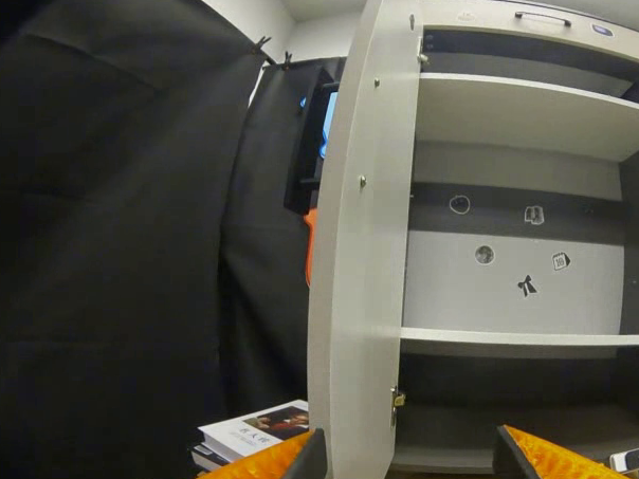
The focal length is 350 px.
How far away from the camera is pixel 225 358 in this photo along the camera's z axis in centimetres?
86.9

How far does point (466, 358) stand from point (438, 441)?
0.239m

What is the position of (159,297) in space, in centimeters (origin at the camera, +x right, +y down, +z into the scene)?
(-39.7, 13.6, 74.5)

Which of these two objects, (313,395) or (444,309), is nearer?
(313,395)

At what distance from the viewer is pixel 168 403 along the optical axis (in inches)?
27.38

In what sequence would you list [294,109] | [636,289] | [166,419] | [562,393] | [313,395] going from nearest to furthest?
[313,395], [636,289], [562,393], [166,419], [294,109]

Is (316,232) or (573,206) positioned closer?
(316,232)

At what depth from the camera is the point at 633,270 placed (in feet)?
1.516

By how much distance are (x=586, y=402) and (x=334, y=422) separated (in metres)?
0.660

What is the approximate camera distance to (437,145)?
2.275ft

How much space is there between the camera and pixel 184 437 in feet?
2.281

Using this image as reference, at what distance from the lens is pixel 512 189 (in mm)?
625

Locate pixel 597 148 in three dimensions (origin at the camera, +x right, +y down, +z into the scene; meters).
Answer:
(0.560, -0.257, 0.522)

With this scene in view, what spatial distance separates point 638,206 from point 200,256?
1034 mm

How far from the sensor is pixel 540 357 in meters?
0.541

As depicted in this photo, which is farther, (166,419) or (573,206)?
(166,419)

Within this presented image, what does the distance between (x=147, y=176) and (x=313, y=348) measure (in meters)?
0.752

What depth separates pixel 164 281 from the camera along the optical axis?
0.764 metres

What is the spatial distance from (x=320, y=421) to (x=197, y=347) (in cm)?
73.1

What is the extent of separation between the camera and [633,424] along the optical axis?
31.0 centimetres

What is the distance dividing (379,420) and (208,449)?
0.359 m

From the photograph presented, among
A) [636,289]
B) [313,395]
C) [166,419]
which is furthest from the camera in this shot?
[166,419]

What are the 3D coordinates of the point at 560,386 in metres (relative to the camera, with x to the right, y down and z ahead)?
(0.492, 0.348, 0.512)
